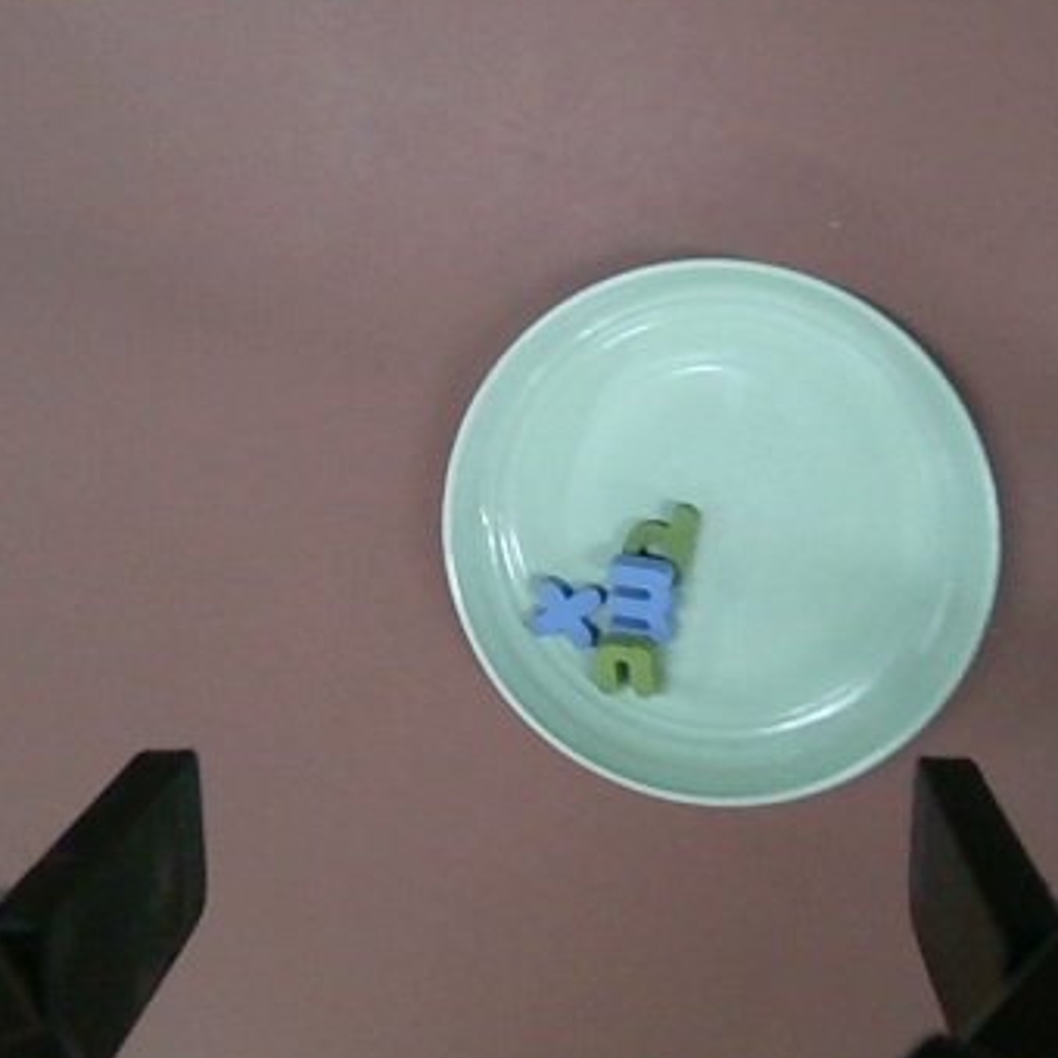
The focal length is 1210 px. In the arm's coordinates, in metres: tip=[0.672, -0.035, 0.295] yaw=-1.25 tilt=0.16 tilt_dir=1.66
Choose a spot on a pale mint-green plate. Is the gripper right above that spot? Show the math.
Pale mint-green plate: pixel (735, 387)
Where the gripper would land: (730, 494)
Offset right in the image: about 0.003 m
Offset up in the image: about 0.040 m
Image right, in the arm's axes = (cos(yaw), sin(yaw)) = (cos(-1.25), sin(-1.25)) = (0.315, -0.949)
Image up, in the arm's axes = (-sin(yaw), cos(yaw)) = (0.949, 0.315)
Move = offset right * image right + offset up * image up = 0.003 * (0.315, -0.949) + 0.040 * (0.949, 0.315) = (0.039, 0.010) m
New position = tip + move = (0.672, -0.035) + (0.039, 0.010) = (0.711, -0.025) m
Length of the move = sqrt(0.039^2 + 0.010^2) = 0.040 m
Lined up (within 0.02 m)? 0.040 >= 0.02, so no
